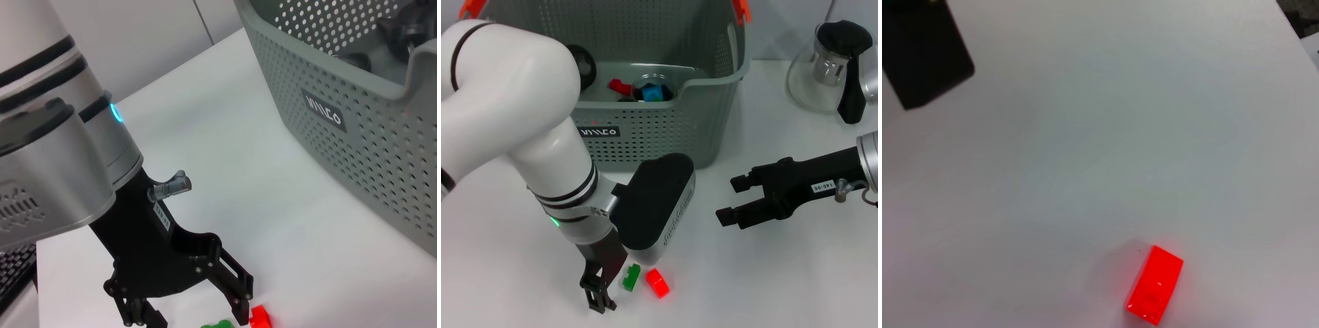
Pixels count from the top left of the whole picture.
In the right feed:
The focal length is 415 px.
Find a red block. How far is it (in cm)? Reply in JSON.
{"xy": [1155, 283], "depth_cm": 18.5}
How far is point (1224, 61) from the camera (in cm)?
22.0
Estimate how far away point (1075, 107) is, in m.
0.215
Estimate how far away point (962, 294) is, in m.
0.197
